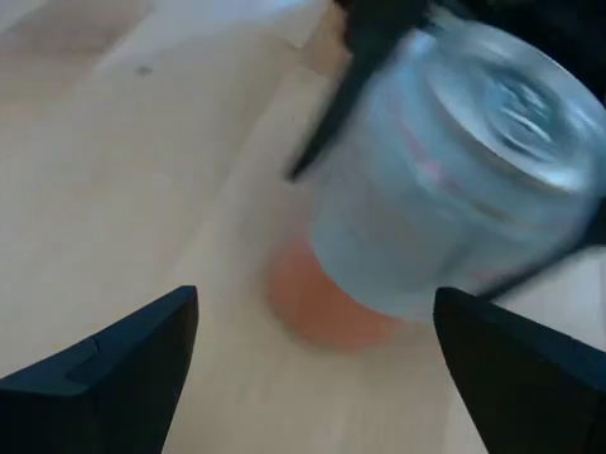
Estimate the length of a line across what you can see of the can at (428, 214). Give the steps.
Real size ~ 9.2 cm
Edge pixels: (357, 300), (556, 62)
Size in pixels = sqrt((556 - 357)**2 + (300 - 62)**2) = 310 px
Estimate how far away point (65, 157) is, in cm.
19.1
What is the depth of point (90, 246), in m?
0.174
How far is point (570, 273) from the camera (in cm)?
25.1
